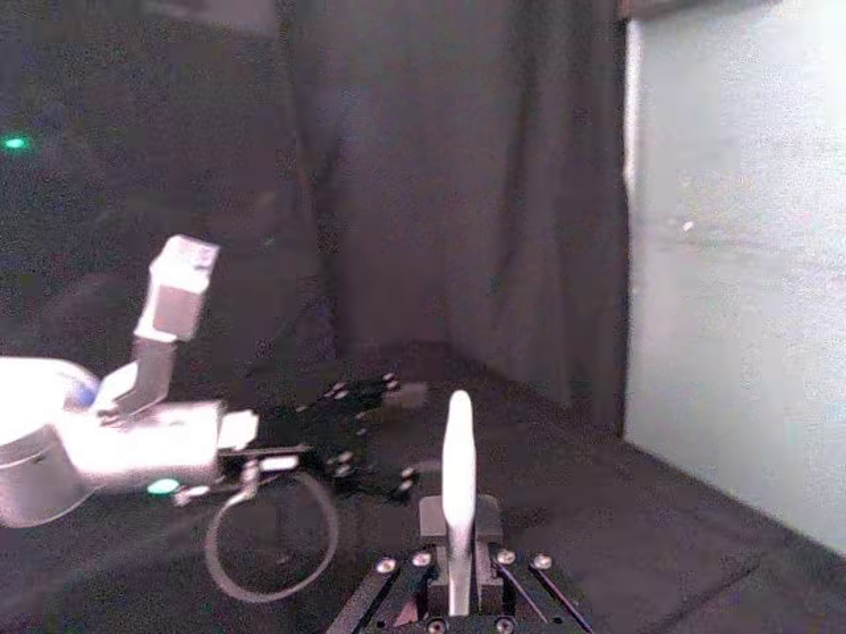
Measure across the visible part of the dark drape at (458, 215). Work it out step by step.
Actual size ~ 48.1 cm
Endpoints: (316, 215), (625, 215)
Apparent size = 625 - 316 = 309 px
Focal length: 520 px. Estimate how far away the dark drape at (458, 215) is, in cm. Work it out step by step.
Depth = focal length * actual size / apparent size = 520 * 48.1 / 309 = 80.9 cm
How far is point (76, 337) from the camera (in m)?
0.70
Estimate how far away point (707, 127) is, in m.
0.71
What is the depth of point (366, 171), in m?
0.78
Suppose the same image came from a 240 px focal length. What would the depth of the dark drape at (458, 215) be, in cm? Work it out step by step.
Depth = focal length * actual size / apparent size = 240 * 48.1 / 309 = 37.4 cm
